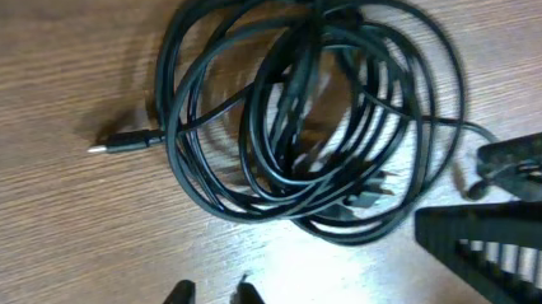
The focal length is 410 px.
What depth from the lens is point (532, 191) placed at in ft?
0.599

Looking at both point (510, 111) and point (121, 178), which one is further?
point (510, 111)

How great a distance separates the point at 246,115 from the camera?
171mm

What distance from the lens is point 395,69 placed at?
0.188 m

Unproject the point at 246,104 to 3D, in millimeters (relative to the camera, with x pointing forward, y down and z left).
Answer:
(170, -19, 11)

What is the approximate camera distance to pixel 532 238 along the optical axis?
0.410 feet

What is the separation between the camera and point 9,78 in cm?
13.2

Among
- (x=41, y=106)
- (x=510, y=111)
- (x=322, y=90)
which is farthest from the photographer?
(x=510, y=111)

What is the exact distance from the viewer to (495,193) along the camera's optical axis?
0.935 feet

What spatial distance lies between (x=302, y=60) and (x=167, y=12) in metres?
0.055

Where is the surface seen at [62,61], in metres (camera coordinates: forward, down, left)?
(0.138, -0.032, 0.073)

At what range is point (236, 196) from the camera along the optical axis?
0.183 meters

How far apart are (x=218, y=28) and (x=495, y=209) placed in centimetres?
11.4

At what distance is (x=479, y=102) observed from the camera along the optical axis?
247mm

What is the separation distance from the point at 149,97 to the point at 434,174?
0.172m

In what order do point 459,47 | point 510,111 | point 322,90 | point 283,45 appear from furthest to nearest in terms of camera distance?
point 510,111 > point 459,47 > point 322,90 > point 283,45

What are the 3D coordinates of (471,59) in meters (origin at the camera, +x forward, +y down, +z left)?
(0.230, -0.049, -0.105)

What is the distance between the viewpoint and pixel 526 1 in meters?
0.232

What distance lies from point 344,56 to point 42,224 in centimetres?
14.5

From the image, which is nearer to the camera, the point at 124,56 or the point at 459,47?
the point at 124,56

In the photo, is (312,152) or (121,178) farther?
(312,152)

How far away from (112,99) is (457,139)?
0.628 ft

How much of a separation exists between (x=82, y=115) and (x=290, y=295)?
15.8 centimetres
